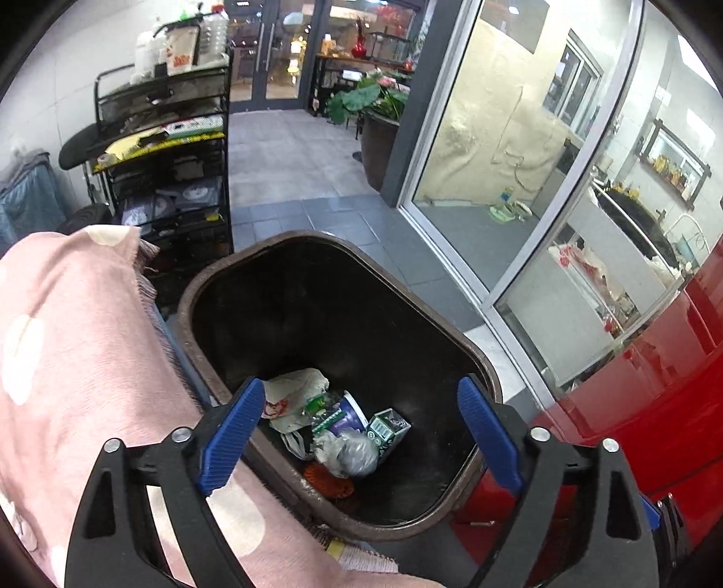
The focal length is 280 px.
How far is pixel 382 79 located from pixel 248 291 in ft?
7.305

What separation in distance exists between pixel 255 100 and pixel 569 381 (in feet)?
14.781

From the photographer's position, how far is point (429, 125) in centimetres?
118.3

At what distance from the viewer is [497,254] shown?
1457 millimetres

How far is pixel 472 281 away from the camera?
125.6 cm

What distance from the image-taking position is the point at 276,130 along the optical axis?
2.618 metres

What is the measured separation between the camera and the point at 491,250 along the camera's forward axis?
147.4 centimetres

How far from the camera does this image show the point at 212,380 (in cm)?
18.1

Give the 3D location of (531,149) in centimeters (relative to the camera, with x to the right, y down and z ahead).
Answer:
(126.3, -115.6, 155.5)

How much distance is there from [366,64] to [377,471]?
14.345ft

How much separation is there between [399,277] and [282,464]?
113.1cm

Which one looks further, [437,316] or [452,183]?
[452,183]

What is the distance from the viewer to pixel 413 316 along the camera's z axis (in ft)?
0.954

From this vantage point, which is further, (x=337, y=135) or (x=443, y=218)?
(x=337, y=135)

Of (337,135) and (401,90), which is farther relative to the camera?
(337,135)

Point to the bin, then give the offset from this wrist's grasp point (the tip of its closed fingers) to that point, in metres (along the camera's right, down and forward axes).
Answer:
(479, 362), offset (0.116, 0.023, 0.125)

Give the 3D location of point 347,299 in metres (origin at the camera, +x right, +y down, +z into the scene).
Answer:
(-0.019, -0.005, 0.350)

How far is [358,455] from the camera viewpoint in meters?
0.360
